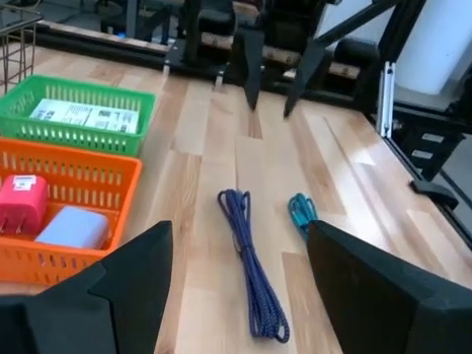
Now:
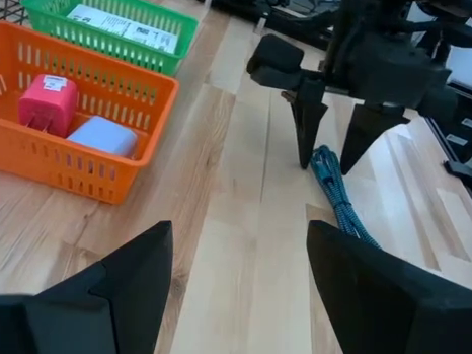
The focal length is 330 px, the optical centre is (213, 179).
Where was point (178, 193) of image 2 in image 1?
hidden
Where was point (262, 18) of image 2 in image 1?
[219, 76]
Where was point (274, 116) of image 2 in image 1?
[241, 170]
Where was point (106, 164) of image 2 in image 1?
[78, 257]
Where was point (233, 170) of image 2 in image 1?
[207, 232]
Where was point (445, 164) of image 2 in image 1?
[411, 185]
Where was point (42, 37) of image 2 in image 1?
[8, 141]
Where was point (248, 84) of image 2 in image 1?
[213, 142]
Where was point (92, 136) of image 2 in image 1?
[65, 229]
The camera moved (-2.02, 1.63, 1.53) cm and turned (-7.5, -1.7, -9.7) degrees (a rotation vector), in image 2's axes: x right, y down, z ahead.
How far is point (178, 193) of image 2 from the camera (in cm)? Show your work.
In image 1: hidden, so can't triangulate
Depth ≈ 26.6 cm
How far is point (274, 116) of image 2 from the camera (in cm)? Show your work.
In image 1: (241, 170)
Lens distortion: small
Corrected for the turn = (241, 170) rotated by (7.5, 1.7, 9.7) degrees = (256, 132)
Disparity in x = 256 − 274 = -18 px
Pixels from centre = 256 − 213 = 43 px
Depth = (focal length × move right − pixels from centre × move ahead) ÷ disparity = (330 × (-2.02) − 43 × 1.53) ÷ (-18) = (-666.6 − 65.79) ÷ (-18) = -732.39 ÷ (-18) = 40.7 cm
